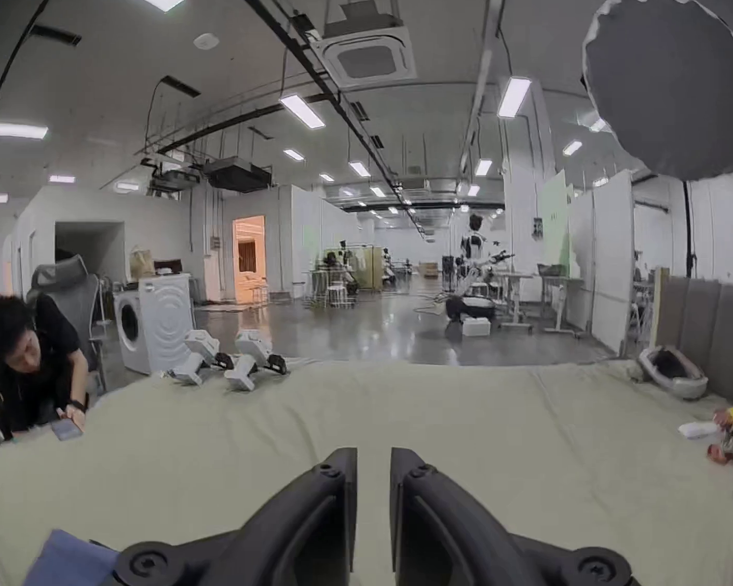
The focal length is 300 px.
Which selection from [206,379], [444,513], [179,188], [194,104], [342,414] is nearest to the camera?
[444,513]

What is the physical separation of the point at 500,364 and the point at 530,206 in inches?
173.02

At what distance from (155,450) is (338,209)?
7795 millimetres

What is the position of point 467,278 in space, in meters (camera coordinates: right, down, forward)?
(1.455, -0.228, 4.087)

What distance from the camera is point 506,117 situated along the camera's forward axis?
417.3 centimetres

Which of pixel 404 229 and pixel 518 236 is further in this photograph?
pixel 404 229

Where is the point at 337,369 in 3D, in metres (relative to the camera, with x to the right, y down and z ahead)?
(-0.100, 0.261, 0.986)

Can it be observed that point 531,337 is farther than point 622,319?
Yes

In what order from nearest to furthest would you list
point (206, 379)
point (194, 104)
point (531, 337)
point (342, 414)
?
point (342, 414) → point (206, 379) → point (531, 337) → point (194, 104)

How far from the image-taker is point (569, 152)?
206.13 inches

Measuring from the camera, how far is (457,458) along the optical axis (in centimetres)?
46.6

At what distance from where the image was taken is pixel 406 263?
23.675 feet

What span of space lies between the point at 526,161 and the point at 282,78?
494.0 cm

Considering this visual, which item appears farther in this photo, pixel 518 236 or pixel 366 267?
pixel 366 267

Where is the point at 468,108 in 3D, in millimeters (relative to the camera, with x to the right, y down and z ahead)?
(2291, -4340, 5787)

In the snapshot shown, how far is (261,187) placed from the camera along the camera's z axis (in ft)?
23.441

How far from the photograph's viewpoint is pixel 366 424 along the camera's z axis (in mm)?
611

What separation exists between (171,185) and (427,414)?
8.125 m

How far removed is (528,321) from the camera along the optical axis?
395.7cm

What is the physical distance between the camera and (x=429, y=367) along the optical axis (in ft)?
3.217

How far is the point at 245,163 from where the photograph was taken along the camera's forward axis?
621.9cm

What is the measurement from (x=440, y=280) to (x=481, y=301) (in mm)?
2974

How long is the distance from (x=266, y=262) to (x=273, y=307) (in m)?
1.650
